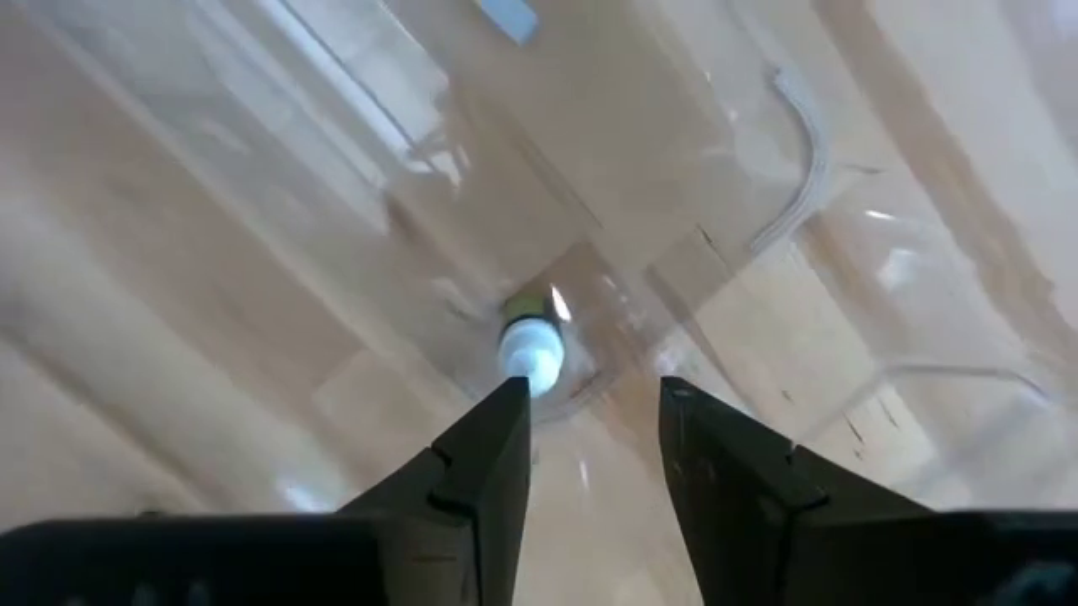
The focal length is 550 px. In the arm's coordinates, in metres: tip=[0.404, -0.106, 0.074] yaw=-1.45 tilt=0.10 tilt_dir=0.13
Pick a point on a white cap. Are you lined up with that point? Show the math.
White cap: at (533, 347)
Going straight down, the gripper lands at: (579, 301)
Offset right in the image ≈ -0.014 m
Offset up in the image ≈ -0.001 m
Image right, in the arm's axes = (cos(yaw), sin(yaw)) = (cos(-1.45), sin(-1.45)) = (0.121, -0.993)
Image up, in the arm's axes = (-sin(yaw), cos(yaw)) = (0.993, 0.121)
Move = offset right × image right + offset up × image up = -0.014 × (0.121, -0.993) + (-0.001) × (0.993, 0.121) = (-0.003, 0.014) m
Target = tip + move = (0.404, -0.106) + (-0.003, 0.014) = (0.401, -0.092) m
Distance to move = √((-0.003)² + 0.014²) = 0.014 m
Lined up (within 0.02 m)? 0.014 < 0.02, so yes
